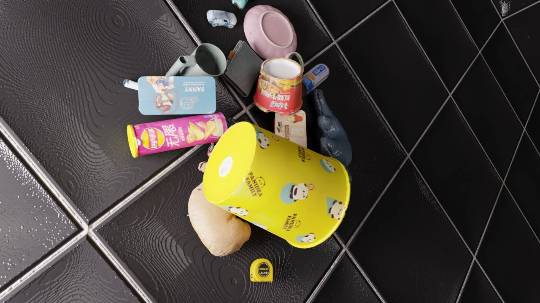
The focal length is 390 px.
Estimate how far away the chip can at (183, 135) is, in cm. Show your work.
Edge pixels: (128, 142), (227, 127)
Physical size across the view ≈ 22.5 cm
Apparent size = √((227 − 128)² + (142 − 127)²) = 100 px
Distance = focal length × physical size ÷ apparent size = 390 × 22.5 ÷ 100 = 87.8 cm
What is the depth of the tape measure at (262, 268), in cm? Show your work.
Edge pixels: (249, 270), (273, 270)
Physical size across the view ≈ 5.8 cm
Apparent size = 273 − 249 = 24 px
Distance = focal length × physical size ÷ apparent size = 390 × 5.8 ÷ 24 = 94.2 cm
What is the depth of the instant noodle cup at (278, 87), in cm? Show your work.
Edge pixels: (288, 53), (288, 115)
Physical size across the view ≈ 16.7 cm
Apparent size = 115 − 53 = 62 px
Distance = focal length × physical size ÷ apparent size = 390 × 16.7 ÷ 62 = 105.0 cm
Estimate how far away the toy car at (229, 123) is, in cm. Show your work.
Edge pixels: (234, 119), (206, 153)
Physical size across the view ≈ 11.0 cm
Apparent size = √((234 − 206)² + (153 − 119)²) = 44 px
Distance = focal length × physical size ÷ apparent size = 390 × 11.0 ÷ 44 = 97.5 cm
